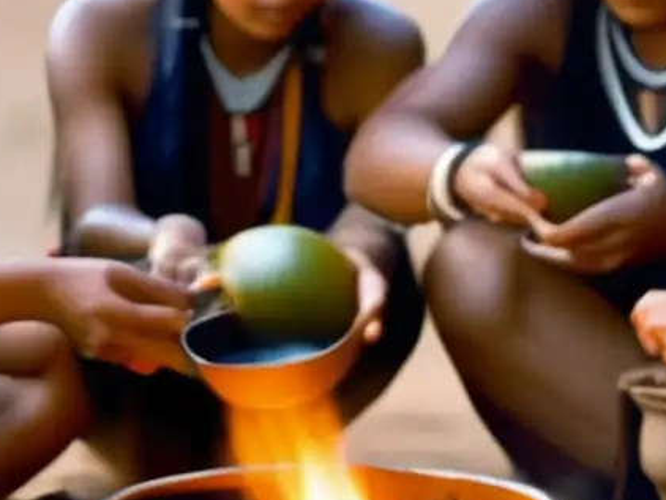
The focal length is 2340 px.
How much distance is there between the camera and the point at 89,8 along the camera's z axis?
13.4ft

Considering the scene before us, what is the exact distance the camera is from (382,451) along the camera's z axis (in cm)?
475

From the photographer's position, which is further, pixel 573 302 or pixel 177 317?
pixel 573 302

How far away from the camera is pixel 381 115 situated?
3.96 meters

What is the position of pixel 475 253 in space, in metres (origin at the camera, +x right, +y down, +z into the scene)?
(0.24, 0.01, 3.91)

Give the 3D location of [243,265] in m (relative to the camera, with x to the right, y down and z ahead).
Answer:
(-0.13, 0.02, 3.35)

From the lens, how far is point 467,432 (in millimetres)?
4924

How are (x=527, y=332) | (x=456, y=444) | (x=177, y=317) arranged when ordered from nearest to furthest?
(x=177, y=317) → (x=527, y=332) → (x=456, y=444)

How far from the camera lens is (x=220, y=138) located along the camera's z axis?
411 centimetres

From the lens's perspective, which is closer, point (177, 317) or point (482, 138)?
point (177, 317)

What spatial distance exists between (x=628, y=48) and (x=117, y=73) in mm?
885

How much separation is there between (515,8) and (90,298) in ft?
3.54

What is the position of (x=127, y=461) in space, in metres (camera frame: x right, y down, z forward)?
(-0.36, 0.37, 4.11)

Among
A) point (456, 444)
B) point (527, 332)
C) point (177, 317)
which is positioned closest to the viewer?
point (177, 317)

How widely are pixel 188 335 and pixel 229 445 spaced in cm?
84

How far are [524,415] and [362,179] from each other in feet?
1.62

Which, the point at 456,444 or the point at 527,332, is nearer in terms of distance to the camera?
the point at 527,332

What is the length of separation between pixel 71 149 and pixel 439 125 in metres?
0.64

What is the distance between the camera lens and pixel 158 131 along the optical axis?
408 cm

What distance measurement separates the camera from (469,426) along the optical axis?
500 cm

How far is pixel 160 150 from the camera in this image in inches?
161

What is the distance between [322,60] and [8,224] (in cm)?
335

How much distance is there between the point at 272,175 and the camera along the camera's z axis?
13.5ft
